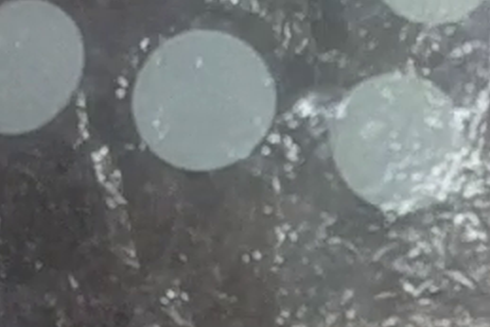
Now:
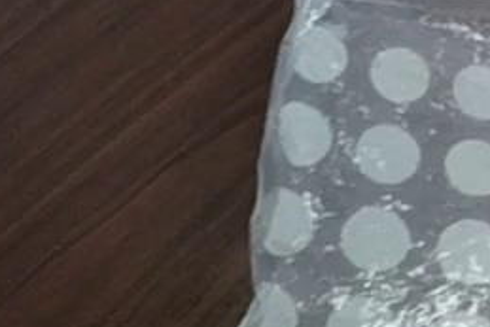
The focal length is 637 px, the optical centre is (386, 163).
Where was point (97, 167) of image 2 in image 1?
out of view
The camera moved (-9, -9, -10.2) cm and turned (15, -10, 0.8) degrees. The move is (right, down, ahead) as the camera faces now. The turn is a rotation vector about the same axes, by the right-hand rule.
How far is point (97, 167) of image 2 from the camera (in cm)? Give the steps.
In image 1: out of view, so can't triangulate
Depth ≈ 27.8 cm
